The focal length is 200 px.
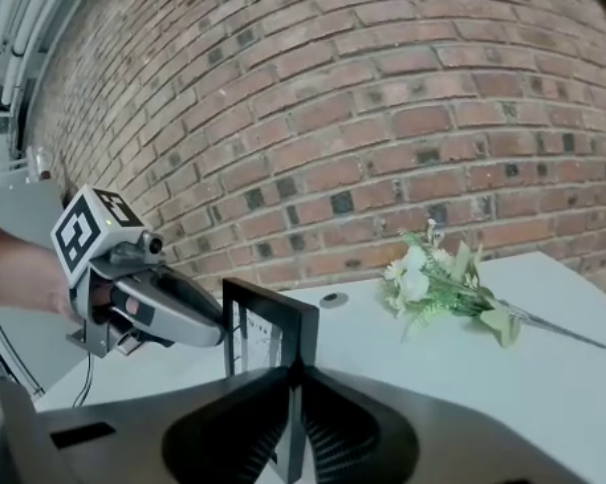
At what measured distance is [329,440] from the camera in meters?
0.07

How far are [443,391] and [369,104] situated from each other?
43.8 cm

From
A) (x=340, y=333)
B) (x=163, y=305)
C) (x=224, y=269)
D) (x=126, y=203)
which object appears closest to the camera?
(x=163, y=305)

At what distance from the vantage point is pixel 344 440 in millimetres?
62

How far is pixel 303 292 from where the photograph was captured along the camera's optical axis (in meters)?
0.45

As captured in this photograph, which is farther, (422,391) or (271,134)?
(271,134)

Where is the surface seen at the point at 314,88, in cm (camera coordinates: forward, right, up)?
(34.2, 2.3, 29.3)

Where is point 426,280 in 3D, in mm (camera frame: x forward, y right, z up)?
(220, 150, -43)

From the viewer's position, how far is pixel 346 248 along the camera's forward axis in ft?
1.36

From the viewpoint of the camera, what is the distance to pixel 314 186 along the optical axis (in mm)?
397

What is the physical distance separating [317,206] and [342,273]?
0.509 ft

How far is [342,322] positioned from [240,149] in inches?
15.77

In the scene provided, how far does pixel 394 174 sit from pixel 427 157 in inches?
2.75

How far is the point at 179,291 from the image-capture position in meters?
0.19

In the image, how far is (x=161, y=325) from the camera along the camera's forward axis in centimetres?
13.9

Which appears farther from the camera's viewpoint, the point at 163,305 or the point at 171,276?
the point at 171,276

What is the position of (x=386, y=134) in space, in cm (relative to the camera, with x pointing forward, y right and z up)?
(33.7, 15.0, 19.8)

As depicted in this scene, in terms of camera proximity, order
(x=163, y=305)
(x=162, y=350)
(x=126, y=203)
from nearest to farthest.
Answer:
(x=163, y=305) → (x=126, y=203) → (x=162, y=350)

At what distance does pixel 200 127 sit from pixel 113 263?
0.41 meters

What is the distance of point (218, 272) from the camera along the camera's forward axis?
528 mm

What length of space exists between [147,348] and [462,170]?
0.78m

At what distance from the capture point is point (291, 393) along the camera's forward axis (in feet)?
0.32

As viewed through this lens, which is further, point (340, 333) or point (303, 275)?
point (303, 275)
